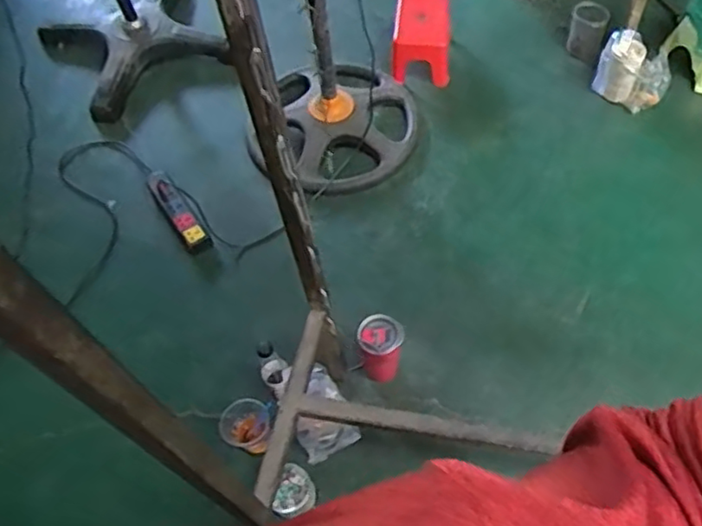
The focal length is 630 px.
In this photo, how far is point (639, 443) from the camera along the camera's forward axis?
246mm

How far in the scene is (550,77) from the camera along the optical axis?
1988mm

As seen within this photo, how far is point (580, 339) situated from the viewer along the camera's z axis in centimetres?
144.8

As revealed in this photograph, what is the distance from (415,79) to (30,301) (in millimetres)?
1710

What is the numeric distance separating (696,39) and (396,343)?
4.487 ft

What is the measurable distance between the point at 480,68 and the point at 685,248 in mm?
910

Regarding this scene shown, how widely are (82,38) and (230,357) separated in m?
1.14

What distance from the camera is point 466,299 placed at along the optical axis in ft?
4.68

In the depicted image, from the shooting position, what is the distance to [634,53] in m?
1.73

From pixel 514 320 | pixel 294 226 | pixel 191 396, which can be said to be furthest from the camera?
pixel 191 396

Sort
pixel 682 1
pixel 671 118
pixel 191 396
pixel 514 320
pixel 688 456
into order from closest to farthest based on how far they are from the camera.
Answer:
pixel 688 456 → pixel 514 320 → pixel 191 396 → pixel 671 118 → pixel 682 1

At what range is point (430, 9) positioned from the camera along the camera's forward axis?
6.296 feet

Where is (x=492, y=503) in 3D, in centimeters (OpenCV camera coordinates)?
(4.7, 8.1, 20.3)

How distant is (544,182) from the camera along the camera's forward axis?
169.4 centimetres

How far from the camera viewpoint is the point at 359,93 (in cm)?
175.1

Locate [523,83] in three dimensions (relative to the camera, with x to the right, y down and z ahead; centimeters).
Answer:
(55.7, -58.0, 199.0)

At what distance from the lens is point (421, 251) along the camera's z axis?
1.51 m

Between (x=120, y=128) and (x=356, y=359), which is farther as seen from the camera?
(x=120, y=128)

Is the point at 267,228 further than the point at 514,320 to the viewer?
Yes

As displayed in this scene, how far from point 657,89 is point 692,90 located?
0.19 m

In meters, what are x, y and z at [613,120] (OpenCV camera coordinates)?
(0.803, -0.439, 1.850)

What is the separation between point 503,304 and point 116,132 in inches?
46.34

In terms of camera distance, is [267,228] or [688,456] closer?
[688,456]
